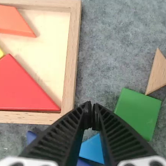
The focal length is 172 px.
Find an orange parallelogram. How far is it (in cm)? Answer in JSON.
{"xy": [4, 20], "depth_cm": 16.3}
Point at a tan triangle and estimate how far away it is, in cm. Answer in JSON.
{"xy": [161, 72], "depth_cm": 16.1}
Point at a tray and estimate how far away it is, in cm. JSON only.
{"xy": [75, 45], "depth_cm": 16.4}
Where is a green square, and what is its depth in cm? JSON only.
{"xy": [137, 111], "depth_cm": 14.6}
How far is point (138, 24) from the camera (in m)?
0.180
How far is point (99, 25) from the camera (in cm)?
17.9
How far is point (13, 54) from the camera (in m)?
0.164
